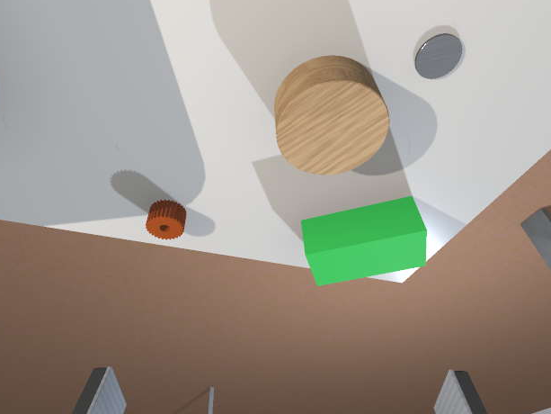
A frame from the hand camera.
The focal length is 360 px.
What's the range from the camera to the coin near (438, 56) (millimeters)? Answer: 179mm
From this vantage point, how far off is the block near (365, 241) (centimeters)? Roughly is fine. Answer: 24cm
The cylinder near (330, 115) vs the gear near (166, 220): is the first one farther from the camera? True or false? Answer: False
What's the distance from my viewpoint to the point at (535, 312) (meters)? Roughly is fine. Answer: 2.27m
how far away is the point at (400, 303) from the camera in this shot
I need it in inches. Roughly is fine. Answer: 83in
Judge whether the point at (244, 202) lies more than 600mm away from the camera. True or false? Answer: False
